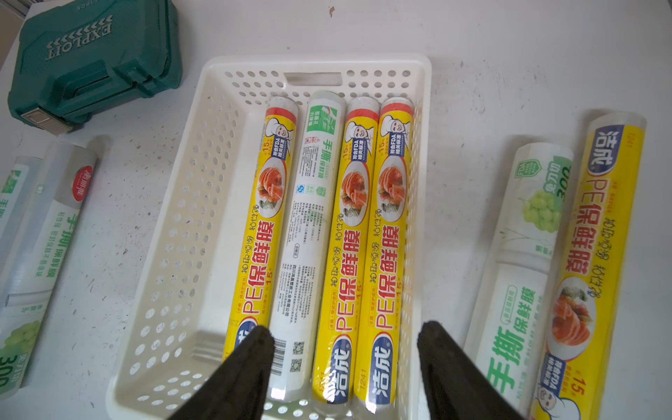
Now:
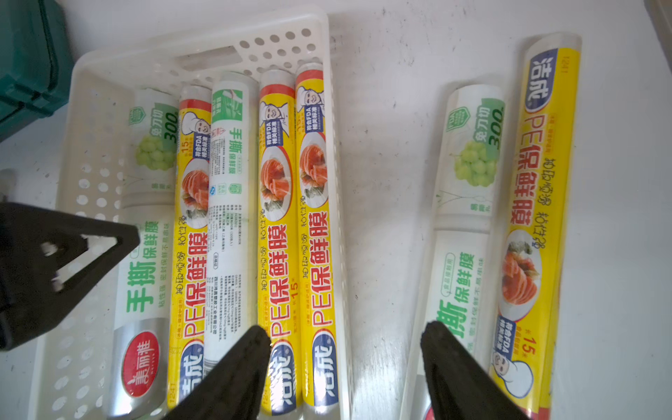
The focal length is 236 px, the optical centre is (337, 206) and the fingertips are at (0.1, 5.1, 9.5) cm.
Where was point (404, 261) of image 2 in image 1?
[457, 286]
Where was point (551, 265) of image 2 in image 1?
[605, 315]
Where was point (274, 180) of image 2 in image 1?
[356, 190]
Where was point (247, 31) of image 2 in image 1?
[358, 64]
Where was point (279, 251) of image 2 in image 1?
[352, 253]
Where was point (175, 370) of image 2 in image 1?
[232, 341]
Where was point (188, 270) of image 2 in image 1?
[254, 252]
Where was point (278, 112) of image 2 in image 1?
[365, 133]
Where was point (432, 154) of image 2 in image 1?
[494, 194]
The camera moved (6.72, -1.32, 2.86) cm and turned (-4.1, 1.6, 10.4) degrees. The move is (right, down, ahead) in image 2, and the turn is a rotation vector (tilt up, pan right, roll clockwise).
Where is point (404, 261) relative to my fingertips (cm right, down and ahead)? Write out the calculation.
In image 1: (457, 286)
Lens distortion: small
Corrected for the turn = (457, 286) rotated by (4.1, -1.6, -10.4) degrees = (457, 245)
Disparity in x = 457 − 404 = 53 px
Pixels from centre = 457 − 337 = 120 px
Depth = (focal length × move right − pixels from centre × move ahead) / disparity = (236 × 6.72 − 120 × 2.86) / 53 = (1585.92 − 343.2) / 53 = 1242.72 / 53 = 23.4 cm
Right of the camera ≈ 6.5 cm
Down from the camera ≈ 5.1 cm
From the fingertips = (right, down, depth) − fingertips = (6.5, 5.1, 23.4) − (0.1, 5.1, 9.5) = (6.4, 0.0, 13.9) cm
Between the fingers? no
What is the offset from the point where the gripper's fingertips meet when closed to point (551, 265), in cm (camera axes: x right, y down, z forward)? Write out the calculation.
In image 1: (605, 315)
Lens distortion: small
Corrected for the turn = (605, 315) rotated by (4.1, -1.6, -10.4) degrees = (598, 246)
Disparity in x = 598 − 551 = 47 px
Pixels from centre = 598 − 337 = 261 px
Depth = (focal length × move right − pixels from centre × move ahead) / disparity = (236 × 6.72 − 261 × 2.86) / 47 = (1585.92 − 746.46) / 47 = 839.46 / 47 = 17.9 cm
Right of the camera ≈ 16.2 cm
Down from the camera ≈ 4.2 cm
From the fingertips = (right, down, depth) − fingertips = (16.2, 4.2, 17.9) − (0.1, 5.1, 9.5) = (16.1, -0.9, 8.4) cm
Between the fingers? no
